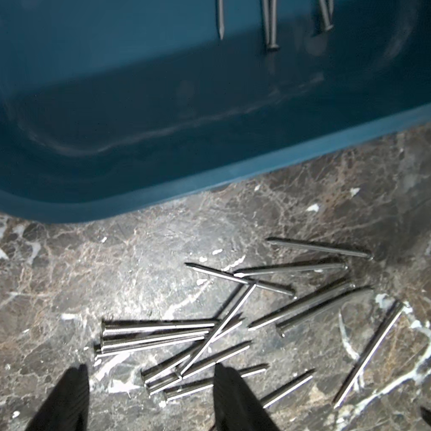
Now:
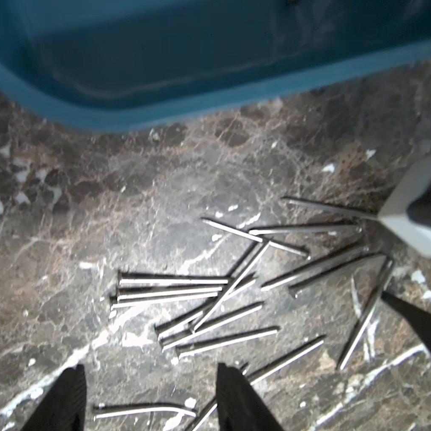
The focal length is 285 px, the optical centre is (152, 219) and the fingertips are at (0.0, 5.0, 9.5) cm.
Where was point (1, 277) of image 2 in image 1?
out of view
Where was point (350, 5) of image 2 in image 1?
[329, 50]
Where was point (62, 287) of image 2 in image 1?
[44, 339]
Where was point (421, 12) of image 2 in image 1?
[401, 54]
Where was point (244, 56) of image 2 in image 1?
[224, 105]
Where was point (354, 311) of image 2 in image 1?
[342, 344]
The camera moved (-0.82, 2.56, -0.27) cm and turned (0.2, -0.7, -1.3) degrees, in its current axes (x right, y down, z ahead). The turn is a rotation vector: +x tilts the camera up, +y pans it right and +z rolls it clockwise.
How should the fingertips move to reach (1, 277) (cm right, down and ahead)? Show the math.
In image 1: out of view, so can't triangulate
Depth ≈ 15.6 cm
Right of the camera ≈ -8.3 cm
Down from the camera ≈ 3.0 cm
From the fingertips = (right, down, depth) - fingertips = (-8.3, 3.0, 15.6) - (0.0, 5.0, 9.5) = (-8.3, -2.0, 6.1) cm
If I closed now, would that point be between the fingertips? no
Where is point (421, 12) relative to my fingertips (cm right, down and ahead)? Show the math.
In image 1: (401, 54)
Lens distortion: small
Without the rotation = (401, 54) rotated by (-0.2, 0.7, 1.3) degrees = (410, 59)
Shift in y = 59 - 12 = 47 px
Pixels from centre = 59 - 219 = -160 px
Depth = (focal length · move down - pixels from centre · move ahead) / shift = (285 · 2.56 - (-160) · (-0.27)) / 47 = (729.6 - 43.2) / 47 = 686.4 / 47 = 14.6 cm
Right of the camera ≈ 13.8 cm
Down from the camera ≈ -9.9 cm
From the fingertips = (right, down, depth) - fingertips = (13.8, -9.9, 14.6) - (0.0, 5.0, 9.5) = (13.8, -14.9, 5.1) cm
If I closed now, would that point be between the fingertips? no
